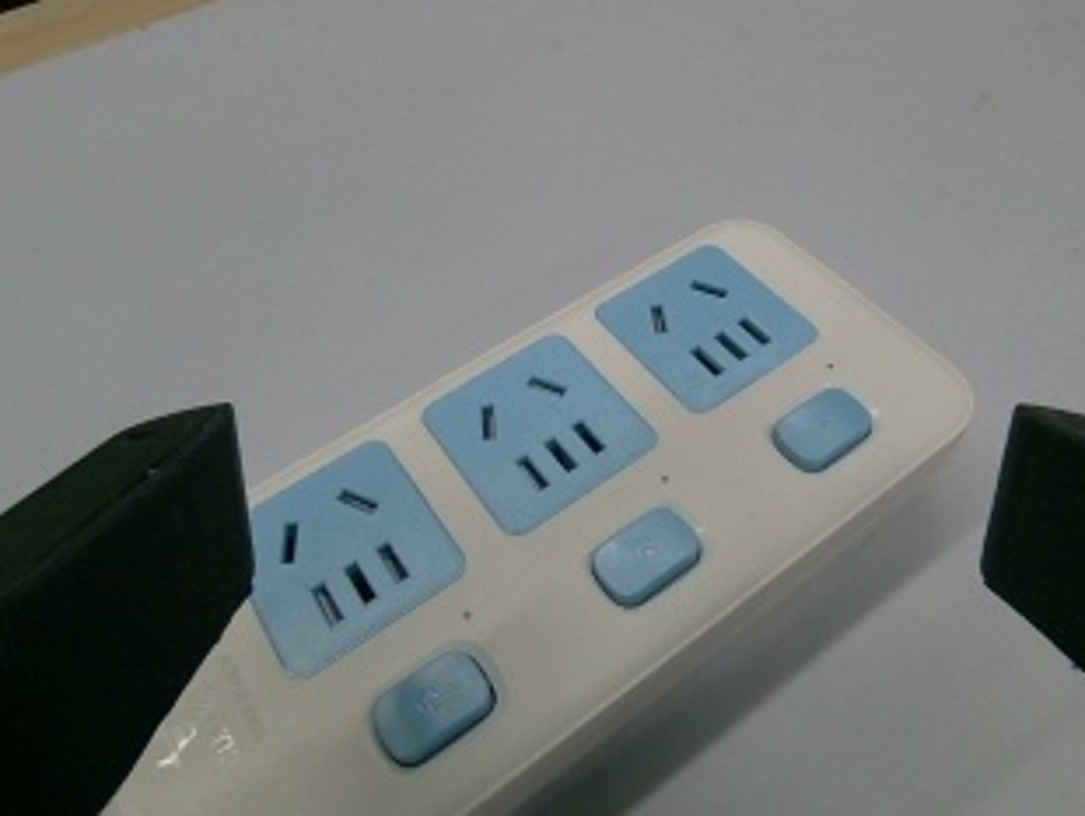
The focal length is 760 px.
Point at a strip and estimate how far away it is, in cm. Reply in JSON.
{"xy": [589, 509], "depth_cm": 13.4}
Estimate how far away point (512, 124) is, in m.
0.242
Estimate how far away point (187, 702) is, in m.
0.120
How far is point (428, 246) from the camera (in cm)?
21.4
